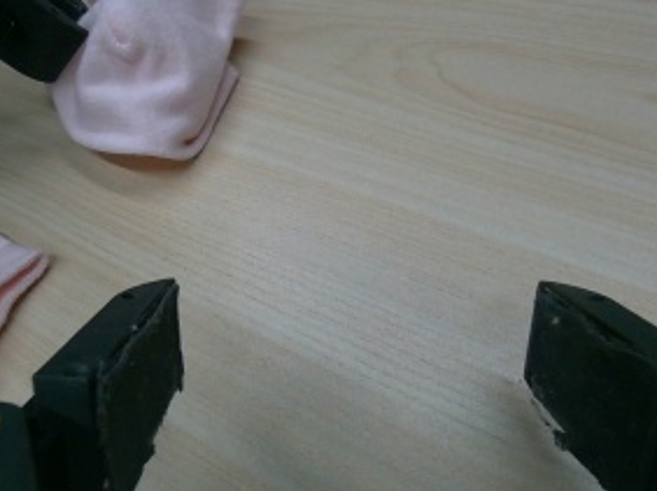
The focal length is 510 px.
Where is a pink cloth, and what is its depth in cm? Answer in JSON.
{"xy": [143, 87], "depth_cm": 16.6}
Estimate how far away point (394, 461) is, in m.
0.109
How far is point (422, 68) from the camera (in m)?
0.179
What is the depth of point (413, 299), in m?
0.130
